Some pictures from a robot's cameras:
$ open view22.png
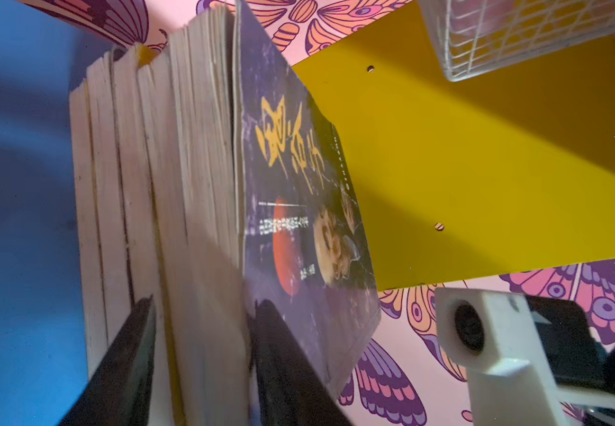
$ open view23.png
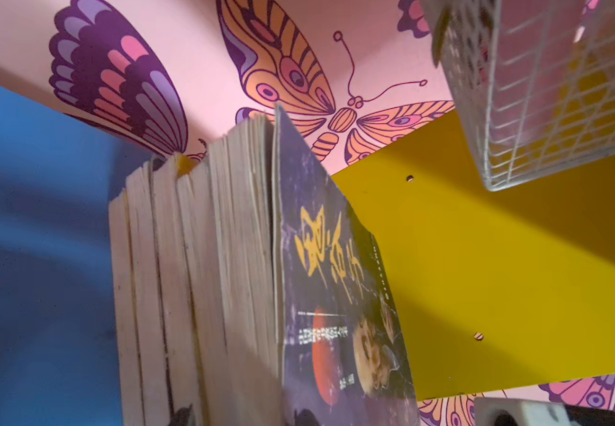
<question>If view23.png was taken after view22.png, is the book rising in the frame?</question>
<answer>No</answer>
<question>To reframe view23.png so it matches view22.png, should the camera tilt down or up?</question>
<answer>Down</answer>
